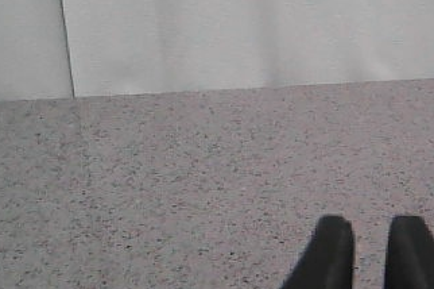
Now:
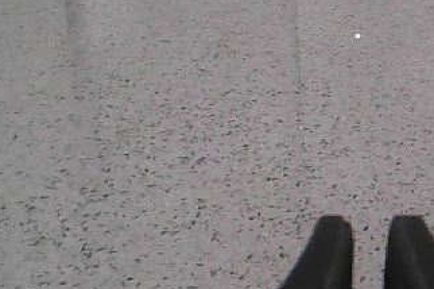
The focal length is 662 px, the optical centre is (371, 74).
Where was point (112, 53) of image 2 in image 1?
out of view
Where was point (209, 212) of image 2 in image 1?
out of view
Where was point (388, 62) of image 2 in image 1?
[169, 231]
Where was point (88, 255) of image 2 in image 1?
out of view
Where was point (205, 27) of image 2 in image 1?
out of view
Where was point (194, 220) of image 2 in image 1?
out of view
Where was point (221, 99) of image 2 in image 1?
out of view
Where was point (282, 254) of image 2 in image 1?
out of view
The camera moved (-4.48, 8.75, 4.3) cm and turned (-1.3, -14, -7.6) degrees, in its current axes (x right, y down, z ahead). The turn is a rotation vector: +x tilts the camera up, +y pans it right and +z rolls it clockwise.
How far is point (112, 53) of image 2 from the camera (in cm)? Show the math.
Same point in image 1: out of view, so can't triangulate
Estimated depth: about 41.1 cm
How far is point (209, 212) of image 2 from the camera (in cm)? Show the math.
Same point in image 1: out of view, so can't triangulate
Estimated depth: about 26.6 cm
